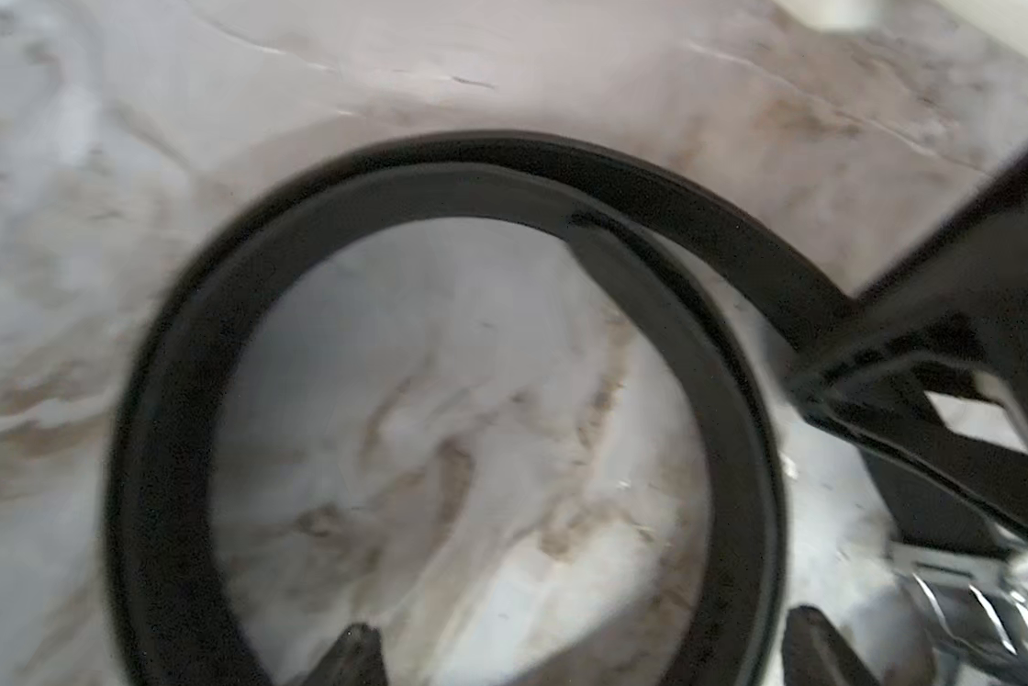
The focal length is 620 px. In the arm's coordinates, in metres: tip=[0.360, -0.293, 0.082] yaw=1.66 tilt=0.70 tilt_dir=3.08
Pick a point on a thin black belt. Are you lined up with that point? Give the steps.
Thin black belt: pixel (575, 190)
Going straight down, the gripper lands at: (530, 571)
Error right in the picture ~ 0.008 m
Error up in the picture ~ 0.087 m
Picture right, in the arm's axes = (cos(yaw), sin(yaw)) = (cos(1.66), sin(1.66)) = (-0.089, 0.996)
Picture up, in the arm's axes = (-sin(yaw), cos(yaw)) = (-0.996, -0.089)
Move = error right * picture right + error up * picture up = 0.008 * (-0.089, 0.996) + 0.087 * (-0.996, -0.089) = (-0.087, 0.000) m
Target = tip + move = (0.360, -0.293) + (-0.087, 0.000) = (0.273, -0.293) m
Distance to move = sqrt((-0.087)**2 + 0.000**2) = 0.087 m
Lined up (within 0.02 m)? 0.087 >= 0.02, so no
